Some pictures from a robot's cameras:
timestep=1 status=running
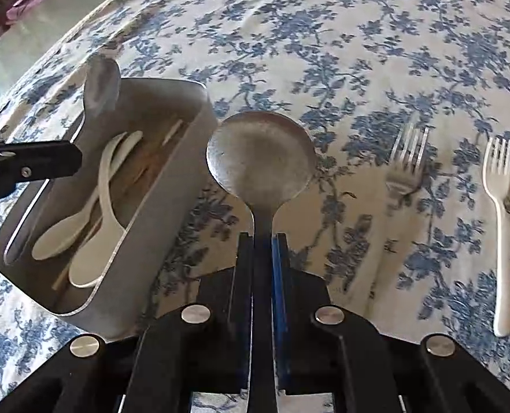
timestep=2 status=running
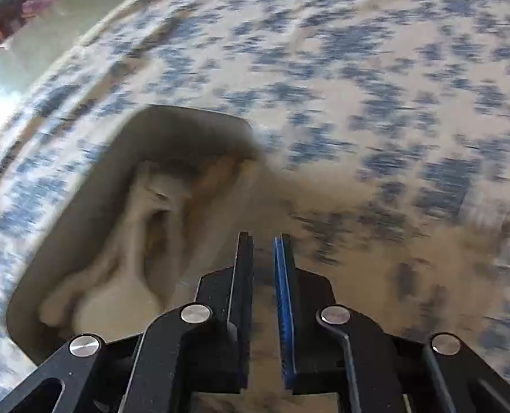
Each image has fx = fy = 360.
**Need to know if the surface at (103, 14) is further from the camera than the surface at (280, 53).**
Yes

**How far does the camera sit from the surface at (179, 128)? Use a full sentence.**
From the lens, the surface at (179, 128) is about 28.0 cm away.

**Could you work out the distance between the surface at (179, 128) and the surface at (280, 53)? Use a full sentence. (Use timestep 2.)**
The distance of the surface at (179, 128) from the surface at (280, 53) is about 15.8 cm.

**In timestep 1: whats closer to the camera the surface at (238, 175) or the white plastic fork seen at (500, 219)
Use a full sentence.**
Between the surface at (238, 175) and the white plastic fork seen at (500, 219), the one closer to the camera is the surface at (238, 175).

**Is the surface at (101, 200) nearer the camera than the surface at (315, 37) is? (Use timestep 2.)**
Yes

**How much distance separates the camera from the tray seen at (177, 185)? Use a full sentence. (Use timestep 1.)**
The camera sees the tray seen at (177, 185) at a depth of 24.8 cm.

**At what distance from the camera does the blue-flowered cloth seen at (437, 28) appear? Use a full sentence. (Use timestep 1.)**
The camera depth at the blue-flowered cloth seen at (437, 28) is 35.1 cm.

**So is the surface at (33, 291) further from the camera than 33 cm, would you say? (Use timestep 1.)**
No

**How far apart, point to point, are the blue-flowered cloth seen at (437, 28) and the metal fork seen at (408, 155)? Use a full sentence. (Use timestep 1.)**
The real-world distance between the blue-flowered cloth seen at (437, 28) and the metal fork seen at (408, 155) is approximately 21.7 cm.

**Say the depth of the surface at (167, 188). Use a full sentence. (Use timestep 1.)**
The estimated depth of the surface at (167, 188) from the camera is 23.7 cm.

